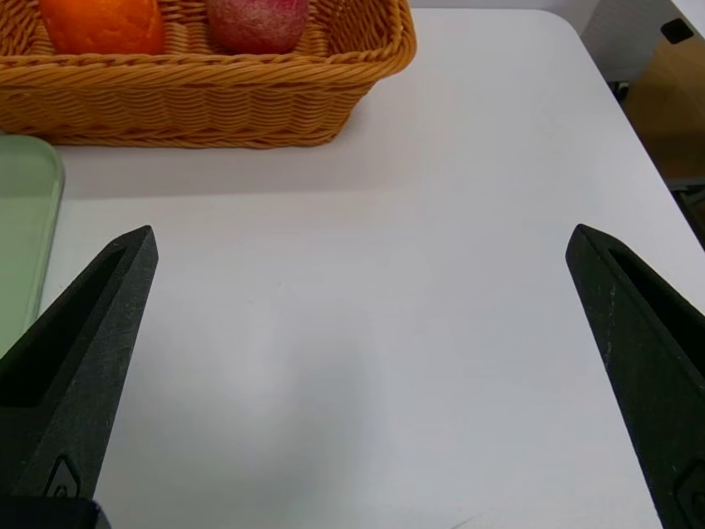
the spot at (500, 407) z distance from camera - 0.283 metres.
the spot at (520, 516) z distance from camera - 0.253 metres.
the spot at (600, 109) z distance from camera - 0.442 metres.
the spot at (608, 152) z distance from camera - 0.413 metres.
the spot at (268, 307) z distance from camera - 0.300 metres.
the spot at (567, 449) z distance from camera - 0.275 metres.
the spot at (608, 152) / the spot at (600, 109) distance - 0.050 metres.
